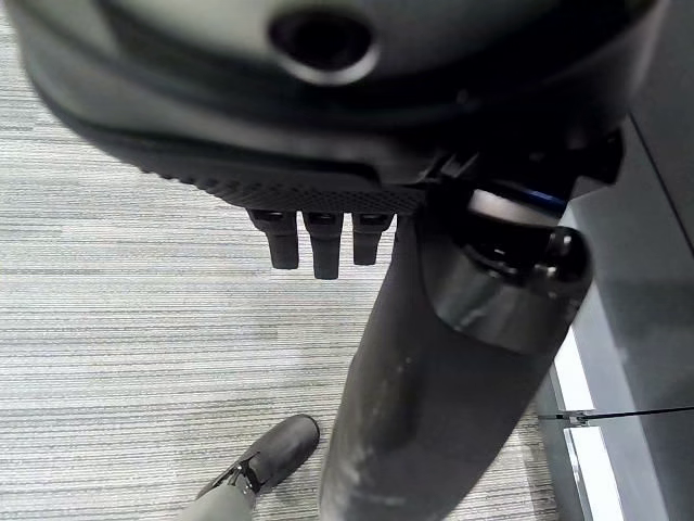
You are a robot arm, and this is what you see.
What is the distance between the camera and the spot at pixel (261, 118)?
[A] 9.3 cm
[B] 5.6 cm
B
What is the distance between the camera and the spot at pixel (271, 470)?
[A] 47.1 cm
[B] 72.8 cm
A
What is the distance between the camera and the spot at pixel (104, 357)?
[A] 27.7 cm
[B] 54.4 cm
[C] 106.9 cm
B
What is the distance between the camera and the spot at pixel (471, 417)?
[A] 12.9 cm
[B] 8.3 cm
B
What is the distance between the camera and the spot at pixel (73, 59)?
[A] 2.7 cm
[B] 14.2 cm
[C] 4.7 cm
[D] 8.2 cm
C
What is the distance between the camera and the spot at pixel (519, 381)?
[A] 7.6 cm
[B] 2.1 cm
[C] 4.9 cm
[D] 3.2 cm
A
